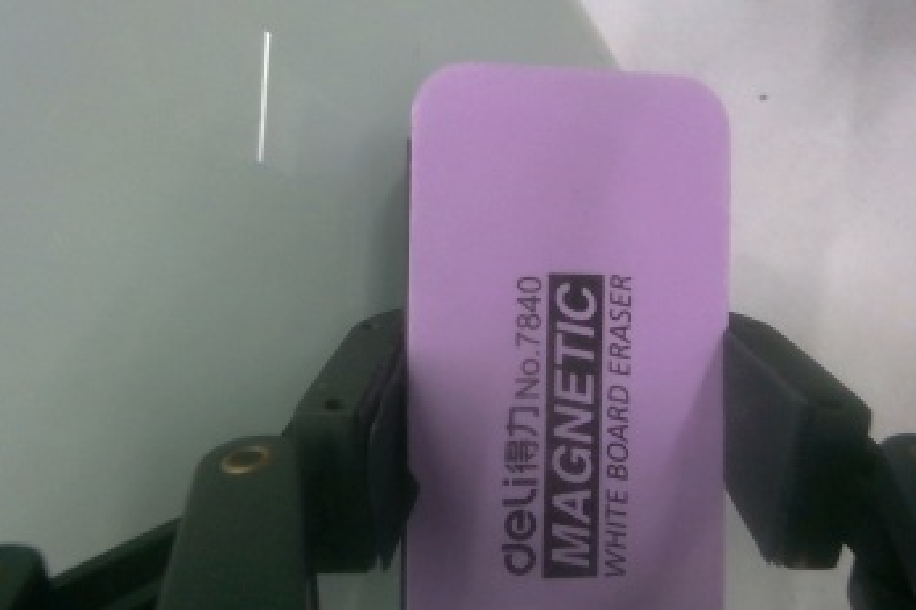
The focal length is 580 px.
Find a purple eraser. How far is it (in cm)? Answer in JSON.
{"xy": [568, 231], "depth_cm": 8.0}
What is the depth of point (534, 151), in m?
0.081
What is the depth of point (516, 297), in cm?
7.9
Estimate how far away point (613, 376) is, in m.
0.080
